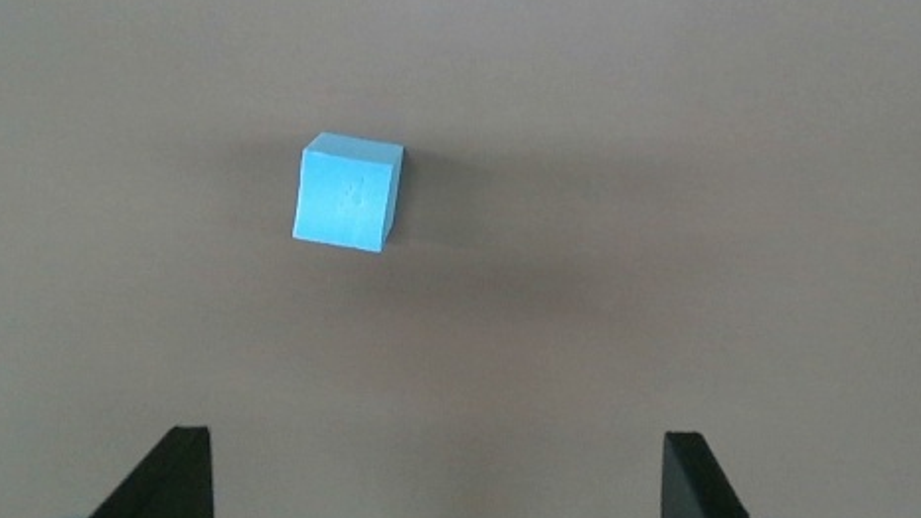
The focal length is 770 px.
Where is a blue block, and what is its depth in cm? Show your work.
Location: (348, 188)
Endpoints: (300, 185), (396, 199)
Apparent span = √((396 - 300)² + (199 - 185)²) = 97 px
True span ≈ 6.2 cm
Depth = focal length × true span / apparent span = 770 × 6.2 / 97 = 49.2 cm
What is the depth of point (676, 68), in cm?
53.1
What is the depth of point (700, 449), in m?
0.15
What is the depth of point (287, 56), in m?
0.53
